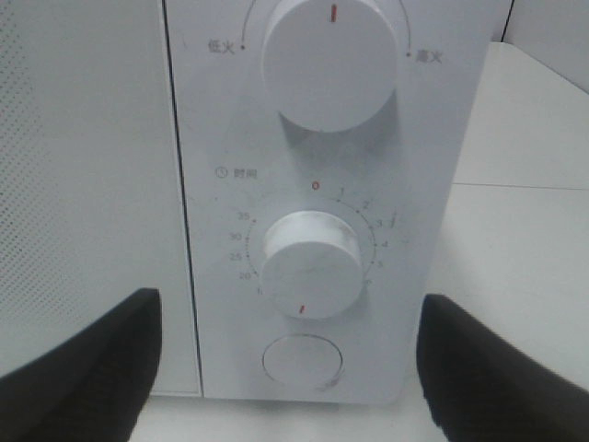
Question: is it lined up with the power knob near (331, 60) within 3cm or not
Return a boolean.
Answer: False

Question: What's the vertical misalignment between the gripper heading and the round door button, seen in the wrist cam in centimeters?
Answer: 6.5cm down

Question: Measured only along the gripper's pointing direction, how far away from the fingertips is the power knob near (331, 60) in centimeters?
Answer: Roughly 2.6cm

Question: How far are the fingers' ends from the timer knob near (312, 263) in centimeters?
Answer: Roughly 3.7cm

